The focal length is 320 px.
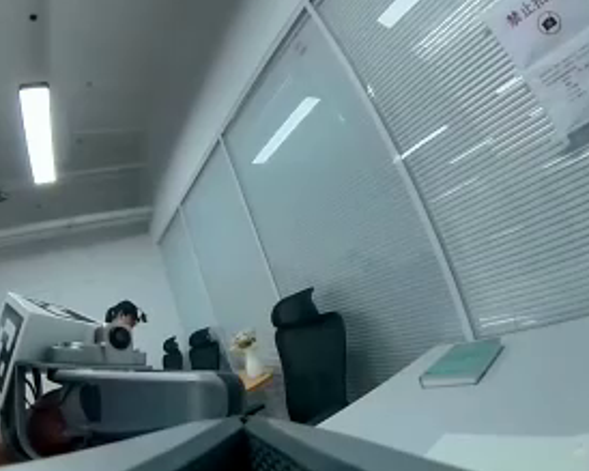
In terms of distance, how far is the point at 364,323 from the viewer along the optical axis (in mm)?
1574

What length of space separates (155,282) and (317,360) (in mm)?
2931

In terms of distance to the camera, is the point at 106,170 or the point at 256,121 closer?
the point at 256,121

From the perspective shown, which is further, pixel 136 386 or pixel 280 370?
pixel 280 370

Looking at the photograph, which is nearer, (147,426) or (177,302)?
(147,426)

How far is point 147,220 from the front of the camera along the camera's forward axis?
402.5cm

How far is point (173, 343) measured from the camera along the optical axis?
11.787 feet

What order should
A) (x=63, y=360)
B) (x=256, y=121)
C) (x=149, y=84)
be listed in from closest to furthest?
(x=63, y=360) < (x=256, y=121) < (x=149, y=84)

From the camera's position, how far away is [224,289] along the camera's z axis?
268.8cm

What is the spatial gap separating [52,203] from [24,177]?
0.49 meters

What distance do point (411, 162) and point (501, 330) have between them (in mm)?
711

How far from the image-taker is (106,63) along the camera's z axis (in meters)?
2.63

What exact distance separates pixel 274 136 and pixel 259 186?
0.35 metres

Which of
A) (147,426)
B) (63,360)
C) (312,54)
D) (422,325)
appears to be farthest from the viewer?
(312,54)

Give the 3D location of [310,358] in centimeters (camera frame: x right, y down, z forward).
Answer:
(9.0, 61.9, 158.0)

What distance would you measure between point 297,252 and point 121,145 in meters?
3.07

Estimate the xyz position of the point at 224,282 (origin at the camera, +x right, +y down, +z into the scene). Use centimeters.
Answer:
(-58.8, 39.8, 266.8)

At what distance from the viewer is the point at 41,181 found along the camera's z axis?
8.436 ft

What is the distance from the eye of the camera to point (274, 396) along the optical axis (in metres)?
2.11

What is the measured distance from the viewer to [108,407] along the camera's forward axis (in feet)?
0.45

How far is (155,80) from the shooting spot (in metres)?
3.10

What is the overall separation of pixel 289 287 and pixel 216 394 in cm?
188.8

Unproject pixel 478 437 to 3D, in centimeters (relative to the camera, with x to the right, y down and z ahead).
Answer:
(35.9, 37.1, 51.6)
